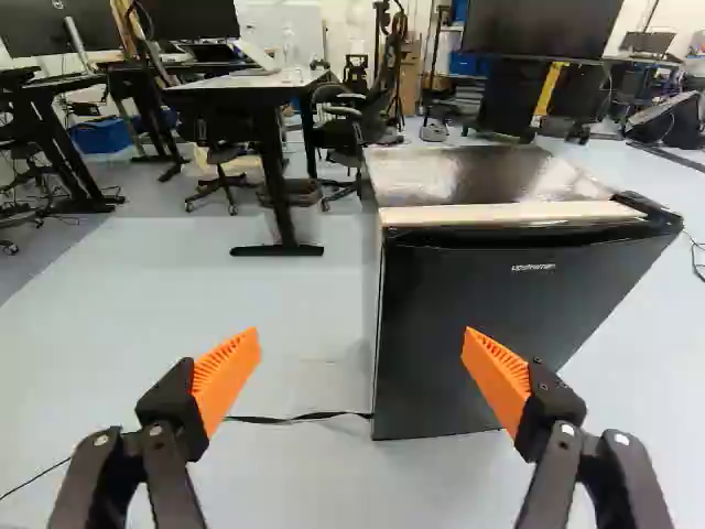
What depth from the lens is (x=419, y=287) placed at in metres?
0.416

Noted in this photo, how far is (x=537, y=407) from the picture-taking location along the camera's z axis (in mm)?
111

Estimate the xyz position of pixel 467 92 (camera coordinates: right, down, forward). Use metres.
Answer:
(1.598, -2.837, 3.997)

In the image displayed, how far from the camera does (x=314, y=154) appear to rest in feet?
7.163

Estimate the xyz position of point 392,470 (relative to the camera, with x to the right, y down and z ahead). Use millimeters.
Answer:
(88, 586, 790)

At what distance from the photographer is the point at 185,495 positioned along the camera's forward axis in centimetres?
8.1

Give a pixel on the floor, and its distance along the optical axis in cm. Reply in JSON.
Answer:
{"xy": [297, 321], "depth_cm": 120.9}

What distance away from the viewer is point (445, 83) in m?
4.037

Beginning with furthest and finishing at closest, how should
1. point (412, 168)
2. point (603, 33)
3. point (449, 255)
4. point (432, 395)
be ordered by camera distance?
1. point (603, 33)
2. point (432, 395)
3. point (412, 168)
4. point (449, 255)

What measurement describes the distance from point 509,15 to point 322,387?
4097 millimetres

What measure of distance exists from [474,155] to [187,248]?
1.723 metres

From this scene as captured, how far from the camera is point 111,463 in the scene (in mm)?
93

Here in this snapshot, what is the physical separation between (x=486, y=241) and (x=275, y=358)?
953 millimetres

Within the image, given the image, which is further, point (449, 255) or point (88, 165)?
point (88, 165)

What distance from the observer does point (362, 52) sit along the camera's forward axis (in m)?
2.594

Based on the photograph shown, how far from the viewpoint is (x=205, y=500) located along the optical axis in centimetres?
72.9

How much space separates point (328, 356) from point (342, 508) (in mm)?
483
